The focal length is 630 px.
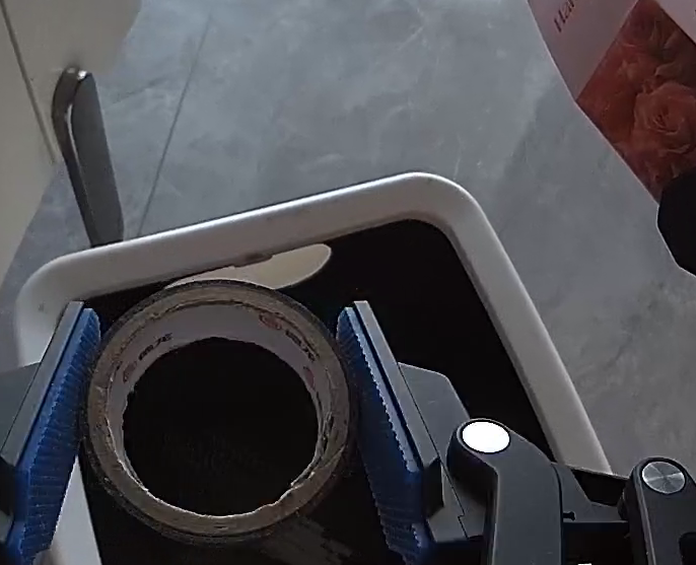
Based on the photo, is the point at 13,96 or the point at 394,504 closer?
the point at 394,504

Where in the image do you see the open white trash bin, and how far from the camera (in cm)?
(534, 345), 25.3 cm

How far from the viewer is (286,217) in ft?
0.872

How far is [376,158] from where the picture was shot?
2.174ft

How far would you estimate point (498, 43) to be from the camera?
789 millimetres

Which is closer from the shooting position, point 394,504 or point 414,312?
point 394,504

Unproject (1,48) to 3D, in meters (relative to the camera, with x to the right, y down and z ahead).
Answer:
(-0.179, -0.120, 0.272)

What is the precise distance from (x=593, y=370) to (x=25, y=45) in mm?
554

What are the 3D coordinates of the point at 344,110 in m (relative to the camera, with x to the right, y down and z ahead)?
(-0.001, -0.194, 0.692)

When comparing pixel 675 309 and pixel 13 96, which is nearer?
pixel 13 96

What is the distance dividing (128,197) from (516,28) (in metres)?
0.581

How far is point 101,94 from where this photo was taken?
0.658 metres

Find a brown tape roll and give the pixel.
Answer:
(218, 494)

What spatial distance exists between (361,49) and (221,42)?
0.178 meters

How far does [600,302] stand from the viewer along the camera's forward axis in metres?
0.616

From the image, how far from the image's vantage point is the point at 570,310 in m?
0.606

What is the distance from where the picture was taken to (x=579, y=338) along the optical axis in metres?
0.593

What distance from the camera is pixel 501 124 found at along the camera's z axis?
0.713 metres

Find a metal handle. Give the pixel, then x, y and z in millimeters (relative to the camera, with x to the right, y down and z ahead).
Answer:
[88, 153], at (-190, -93, 424)

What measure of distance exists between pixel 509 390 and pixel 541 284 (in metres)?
0.388
